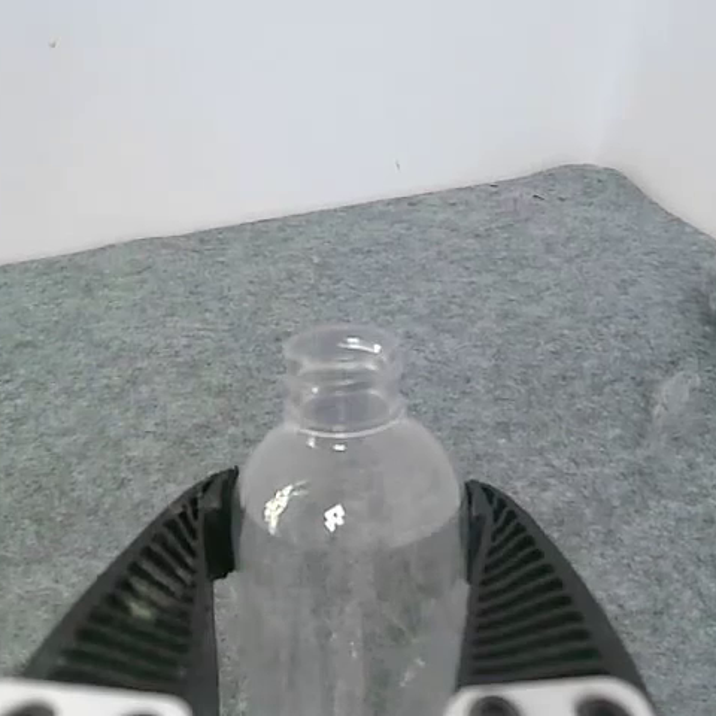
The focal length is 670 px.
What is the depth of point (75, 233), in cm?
43.9
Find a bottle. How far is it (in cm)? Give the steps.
Location: (351, 515)
Edges: (234, 520), (464, 520)
Apparent size = 464 - 234 = 230 px
Real size ≈ 4.1 cm
Depth = focal length * real size / apparent size = 670 * 4.1 / 230 = 11.9 cm
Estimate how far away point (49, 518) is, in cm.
27.8
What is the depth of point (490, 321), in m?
0.376
